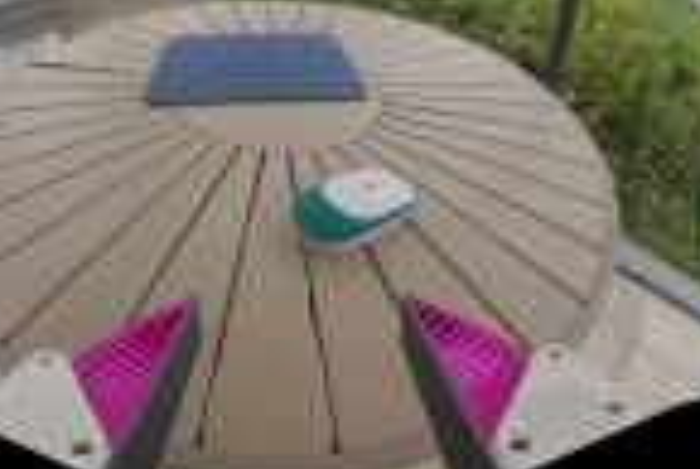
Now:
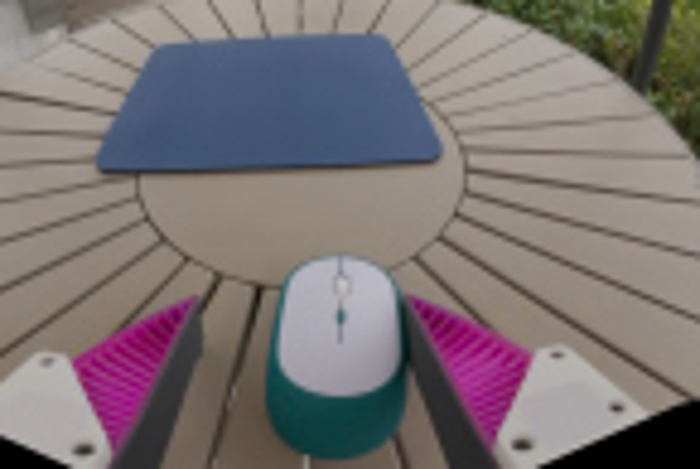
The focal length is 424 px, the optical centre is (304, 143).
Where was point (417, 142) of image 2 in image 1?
[352, 87]
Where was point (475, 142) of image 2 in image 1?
[392, 90]
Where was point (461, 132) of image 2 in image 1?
[383, 86]
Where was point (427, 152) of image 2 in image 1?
[358, 93]
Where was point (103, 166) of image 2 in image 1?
[151, 100]
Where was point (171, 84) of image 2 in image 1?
[185, 58]
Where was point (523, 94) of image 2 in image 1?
[429, 68]
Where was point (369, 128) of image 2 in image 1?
[322, 82]
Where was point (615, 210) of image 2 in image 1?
[489, 128]
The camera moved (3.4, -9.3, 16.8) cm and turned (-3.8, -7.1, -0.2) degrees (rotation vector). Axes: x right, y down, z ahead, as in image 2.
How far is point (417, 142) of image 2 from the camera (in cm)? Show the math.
Same point in image 1: (352, 87)
Lens distortion: small
Without the rotation = (352, 87) rotated by (3.8, 7.1, 0.2) degrees = (407, 57)
Shift in y = 57 - 142 = -85 px
Pixels from centre = 57 - 143 = -86 px
Depth = (focal length * move down - pixels from centre * move ahead) / shift = (424 * (-9.3) - (-86) * 16.8) / (-85) = (-3943.2 - (-1444.8)) / (-85) = -2498.4 / (-85) = 29.4 cm
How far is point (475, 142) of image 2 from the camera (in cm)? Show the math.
Same point in image 1: (392, 90)
Lens distortion: too large to triangulate
Depth ~ 30.8 cm
